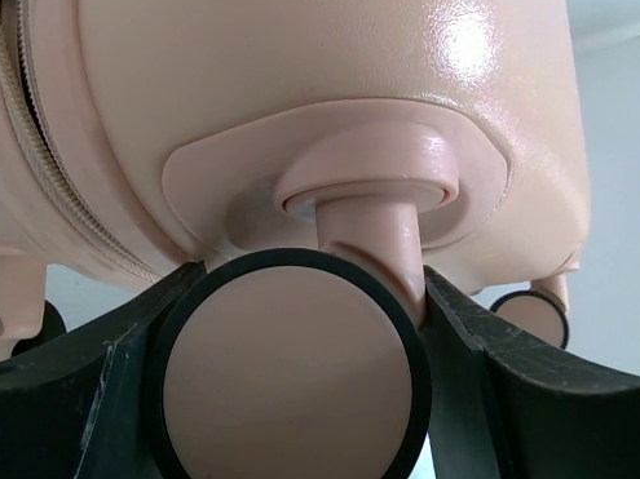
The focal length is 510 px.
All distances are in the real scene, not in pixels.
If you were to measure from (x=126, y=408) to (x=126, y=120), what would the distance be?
7.1 cm

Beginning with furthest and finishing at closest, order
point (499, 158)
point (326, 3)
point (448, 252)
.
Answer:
point (448, 252)
point (499, 158)
point (326, 3)

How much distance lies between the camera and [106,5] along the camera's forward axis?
4.79 inches

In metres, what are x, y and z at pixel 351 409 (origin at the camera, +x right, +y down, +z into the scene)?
(0.006, 0.034, 0.105)

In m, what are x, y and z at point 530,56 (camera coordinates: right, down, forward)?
(0.058, -0.050, 0.137)

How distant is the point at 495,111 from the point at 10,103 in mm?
132

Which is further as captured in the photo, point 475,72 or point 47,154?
point 47,154

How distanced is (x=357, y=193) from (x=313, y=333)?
35 millimetres

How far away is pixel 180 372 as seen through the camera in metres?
0.10

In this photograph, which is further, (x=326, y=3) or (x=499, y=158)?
(x=499, y=158)

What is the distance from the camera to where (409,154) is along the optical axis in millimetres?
114

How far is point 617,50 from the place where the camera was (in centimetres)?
89.9

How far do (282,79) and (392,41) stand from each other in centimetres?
2.6

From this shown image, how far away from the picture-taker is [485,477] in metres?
0.08

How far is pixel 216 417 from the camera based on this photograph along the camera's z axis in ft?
0.34

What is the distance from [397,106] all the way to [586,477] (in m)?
0.08

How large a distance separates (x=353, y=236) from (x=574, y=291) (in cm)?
87.0

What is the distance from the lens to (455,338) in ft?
0.32

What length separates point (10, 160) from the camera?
0.522ft

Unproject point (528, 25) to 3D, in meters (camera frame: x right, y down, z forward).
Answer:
(0.056, -0.058, 0.134)

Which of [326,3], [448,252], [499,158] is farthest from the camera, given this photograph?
[448,252]

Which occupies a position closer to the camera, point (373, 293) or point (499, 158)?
point (373, 293)

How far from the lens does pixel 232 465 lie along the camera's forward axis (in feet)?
0.34
